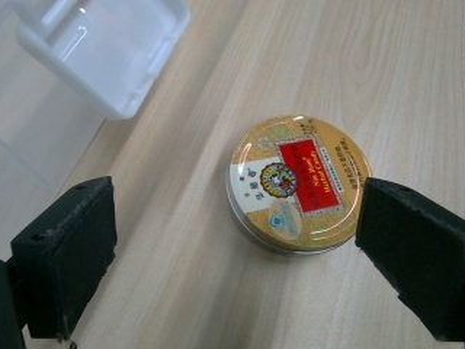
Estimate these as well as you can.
Is the round emblem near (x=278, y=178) more than 1.3 in in width? (Y/N)
Answer: N.
If the round tin near (x=298, y=167) marks the destination, how far should the round emblem near (x=278, y=178) travel left/right, up/down and forward/back as the camera sees it?
Answer: 0.4 in right / 0.2 in up / 0.1 in forward.
